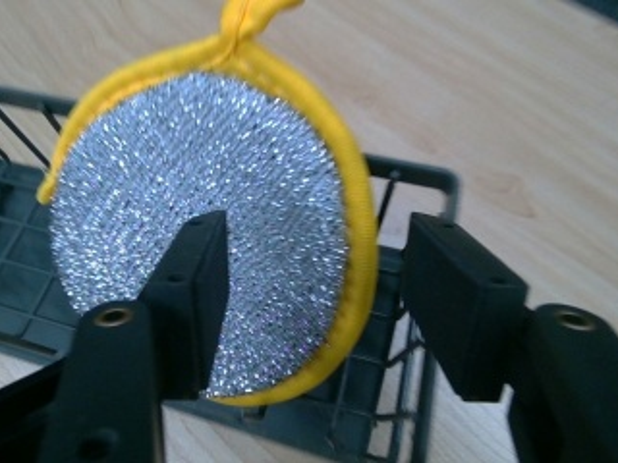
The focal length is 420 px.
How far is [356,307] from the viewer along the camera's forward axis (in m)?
0.137

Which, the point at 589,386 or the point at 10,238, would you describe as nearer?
the point at 589,386

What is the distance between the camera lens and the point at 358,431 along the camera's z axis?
0.181 metres

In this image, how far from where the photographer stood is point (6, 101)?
0.522 ft

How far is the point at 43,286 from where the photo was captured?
18.9 centimetres

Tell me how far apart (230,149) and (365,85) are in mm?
182

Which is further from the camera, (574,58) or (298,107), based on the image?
(574,58)

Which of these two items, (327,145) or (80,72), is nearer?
(327,145)

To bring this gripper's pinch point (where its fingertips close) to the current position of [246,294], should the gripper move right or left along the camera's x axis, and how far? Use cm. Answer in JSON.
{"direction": "left", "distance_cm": 2.2}

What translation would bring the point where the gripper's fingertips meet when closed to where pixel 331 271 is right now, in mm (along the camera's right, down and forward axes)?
(5, 6, 24)

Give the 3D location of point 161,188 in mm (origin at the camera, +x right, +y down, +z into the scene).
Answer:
(-50, -15, 139)

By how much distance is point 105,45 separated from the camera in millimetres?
307

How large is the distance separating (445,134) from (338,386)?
17.4 cm

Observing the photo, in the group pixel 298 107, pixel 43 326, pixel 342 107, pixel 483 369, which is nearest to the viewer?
pixel 483 369

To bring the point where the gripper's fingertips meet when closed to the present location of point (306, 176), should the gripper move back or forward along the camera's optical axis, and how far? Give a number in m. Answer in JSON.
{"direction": "forward", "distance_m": 0.022}

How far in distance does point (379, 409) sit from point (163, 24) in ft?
1.010

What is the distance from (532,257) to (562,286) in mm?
21

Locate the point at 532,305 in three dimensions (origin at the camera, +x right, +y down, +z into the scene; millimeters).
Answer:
(115, 39, 225)

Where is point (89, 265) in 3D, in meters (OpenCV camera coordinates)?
(-0.078, 0.012, 0.145)

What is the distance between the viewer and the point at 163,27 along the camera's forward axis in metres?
0.315

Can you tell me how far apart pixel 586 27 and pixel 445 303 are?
0.327 meters

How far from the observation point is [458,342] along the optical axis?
8.1 cm

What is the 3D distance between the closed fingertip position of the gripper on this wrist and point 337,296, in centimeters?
3.0

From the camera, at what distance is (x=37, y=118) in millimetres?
278

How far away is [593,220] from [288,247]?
7.93 inches

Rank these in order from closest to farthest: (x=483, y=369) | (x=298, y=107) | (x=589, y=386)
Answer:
1. (x=589, y=386)
2. (x=483, y=369)
3. (x=298, y=107)

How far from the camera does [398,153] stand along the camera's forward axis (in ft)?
0.874
